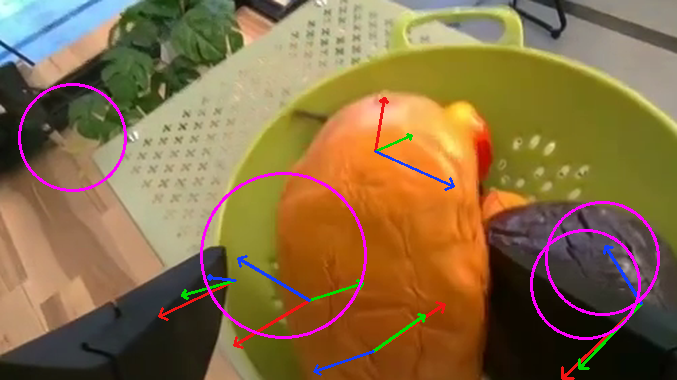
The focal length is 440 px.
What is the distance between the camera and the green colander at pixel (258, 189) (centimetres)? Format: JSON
{"estimate_cm": 16.5}
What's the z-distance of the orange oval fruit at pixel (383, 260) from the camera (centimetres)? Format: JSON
{"estimate_cm": 9.2}
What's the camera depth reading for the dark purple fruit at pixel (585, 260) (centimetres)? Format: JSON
{"estimate_cm": 10.9}
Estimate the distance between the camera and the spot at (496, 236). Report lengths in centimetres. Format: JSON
{"estimate_cm": 12.2}
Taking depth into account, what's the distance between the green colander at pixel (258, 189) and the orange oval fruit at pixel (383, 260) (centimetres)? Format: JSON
{"estimate_cm": 8.4}
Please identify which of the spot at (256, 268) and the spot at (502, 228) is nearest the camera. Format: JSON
{"estimate": "spot at (502, 228)"}
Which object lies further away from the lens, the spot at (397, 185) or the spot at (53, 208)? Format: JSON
{"estimate": "spot at (53, 208)"}
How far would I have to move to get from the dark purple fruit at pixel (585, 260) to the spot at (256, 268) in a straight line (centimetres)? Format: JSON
{"estimate_cm": 10.1}
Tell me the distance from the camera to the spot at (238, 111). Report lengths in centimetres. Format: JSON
{"estimate_cm": 28.1}
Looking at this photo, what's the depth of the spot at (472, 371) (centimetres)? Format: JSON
{"estimate_cm": 9.5}
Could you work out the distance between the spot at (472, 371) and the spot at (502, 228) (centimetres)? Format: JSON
{"estimate_cm": 4.4}
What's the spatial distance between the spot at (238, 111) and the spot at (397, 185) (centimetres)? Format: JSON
{"estimate_cm": 21.0}
